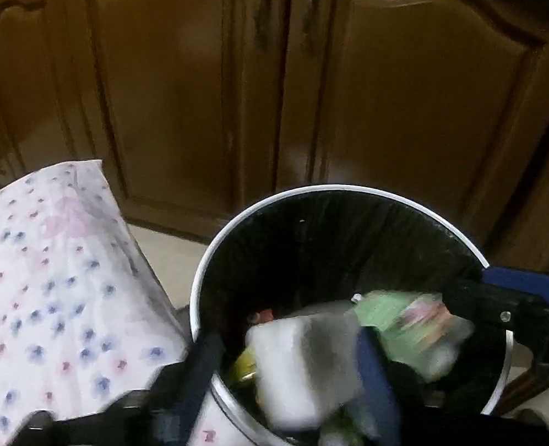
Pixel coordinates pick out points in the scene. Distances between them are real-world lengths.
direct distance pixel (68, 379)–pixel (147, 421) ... 137 mm.
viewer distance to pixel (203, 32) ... 498 mm.
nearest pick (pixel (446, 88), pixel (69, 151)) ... Pixel (446, 88).
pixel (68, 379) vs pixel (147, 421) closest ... Pixel (147, 421).
